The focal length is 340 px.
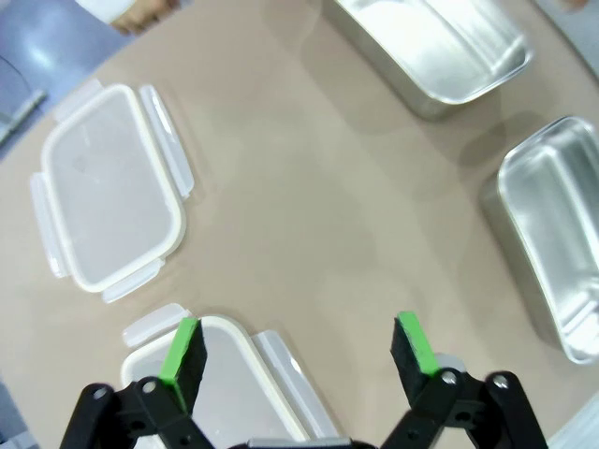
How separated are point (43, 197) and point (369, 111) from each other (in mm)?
335

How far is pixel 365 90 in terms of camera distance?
0.27m

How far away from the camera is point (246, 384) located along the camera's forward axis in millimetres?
255

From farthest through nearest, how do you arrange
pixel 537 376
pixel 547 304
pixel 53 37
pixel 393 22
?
pixel 53 37
pixel 393 22
pixel 537 376
pixel 547 304

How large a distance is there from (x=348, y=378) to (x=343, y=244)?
0.352ft

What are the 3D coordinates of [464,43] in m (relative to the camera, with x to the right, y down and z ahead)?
(0.160, -0.180, 0.267)

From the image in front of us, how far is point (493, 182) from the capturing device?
21.8 centimetres

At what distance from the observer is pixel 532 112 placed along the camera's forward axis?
0.855 ft

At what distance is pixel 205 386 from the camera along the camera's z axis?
0.842ft

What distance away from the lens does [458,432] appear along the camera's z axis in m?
0.24

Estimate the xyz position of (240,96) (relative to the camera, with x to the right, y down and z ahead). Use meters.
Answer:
(-0.052, -0.117, 0.280)

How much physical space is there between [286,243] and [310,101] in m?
0.12

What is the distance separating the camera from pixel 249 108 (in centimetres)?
27.8

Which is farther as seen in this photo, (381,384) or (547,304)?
(381,384)

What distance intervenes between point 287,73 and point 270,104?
1.34 inches

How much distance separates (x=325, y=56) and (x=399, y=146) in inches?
4.18

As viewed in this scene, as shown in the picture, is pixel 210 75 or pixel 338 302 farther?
pixel 210 75

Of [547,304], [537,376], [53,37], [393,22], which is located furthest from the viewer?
[53,37]

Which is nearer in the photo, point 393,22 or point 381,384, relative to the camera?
point 381,384

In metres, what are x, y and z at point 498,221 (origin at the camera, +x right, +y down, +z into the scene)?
(0.153, -0.006, 0.231)

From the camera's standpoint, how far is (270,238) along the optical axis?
0.27 m

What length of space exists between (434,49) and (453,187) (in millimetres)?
136

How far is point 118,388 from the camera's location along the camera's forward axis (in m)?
0.26
